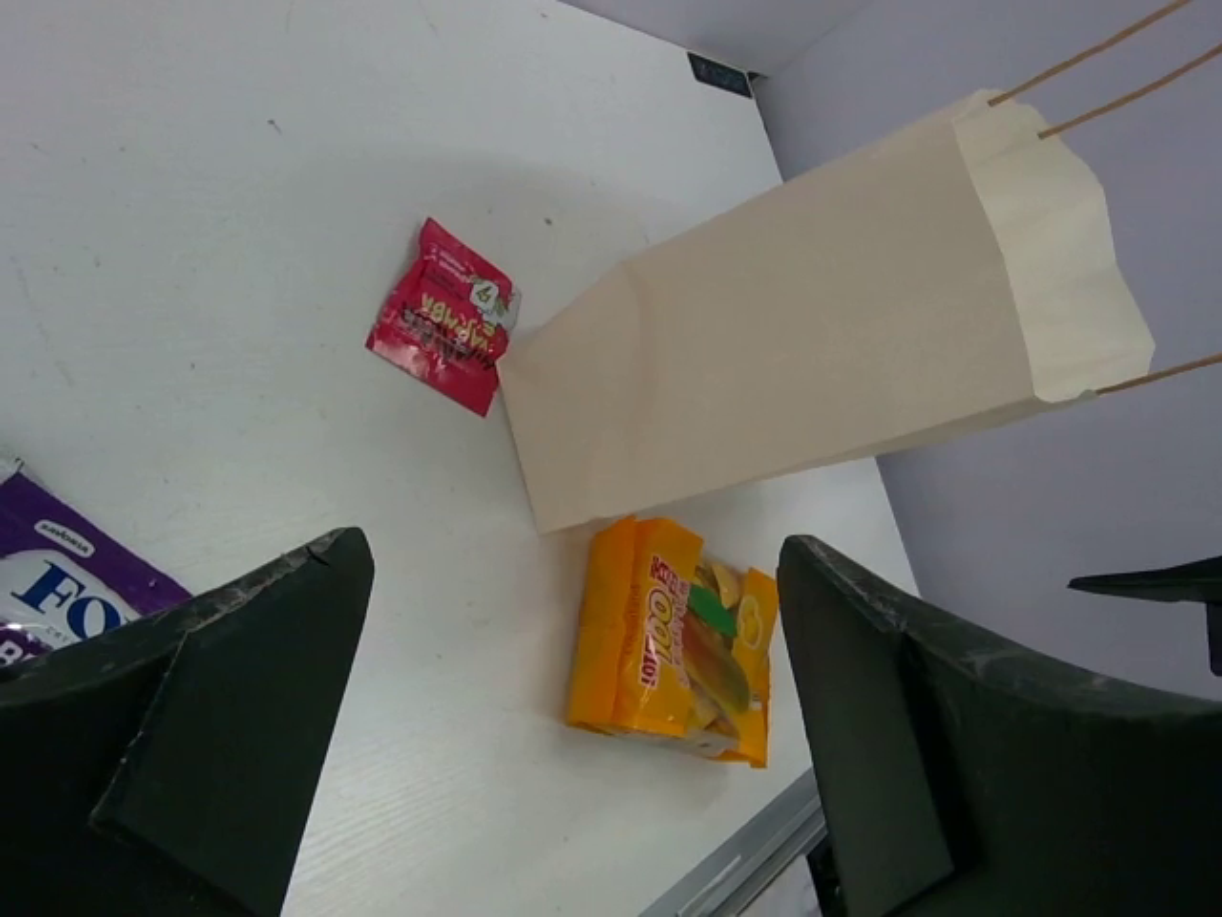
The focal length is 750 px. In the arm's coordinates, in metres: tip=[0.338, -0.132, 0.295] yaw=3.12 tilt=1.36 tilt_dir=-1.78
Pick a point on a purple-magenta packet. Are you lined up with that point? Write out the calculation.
Purple-magenta packet: at (58, 574)
Where the gripper would land, going straight down: (188, 678)
Gap right in the image ≈ -0.062 m
Gap up in the image ≈ 0.033 m
Image right, in the arm's axes = (cos(yaw), sin(yaw)) = (cos(3.12), sin(3.12)) = (-1.000, 0.022)
Image up, in the arm's axes = (-sin(yaw), cos(yaw)) = (-0.022, -1.000)
Move = gap right × image right + gap up × image up = -0.062 × (-1.000, 0.022) + 0.033 × (-0.022, -1.000) = (0.061, -0.034) m
Goal = tip + move = (0.338, -0.132) + (0.061, -0.034) = (0.399, -0.166) m
Length of the move = √(0.061² + (-0.034)²) = 0.070 m
Lined up (within 0.02 m)? 0.070 ≥ 0.02, so no
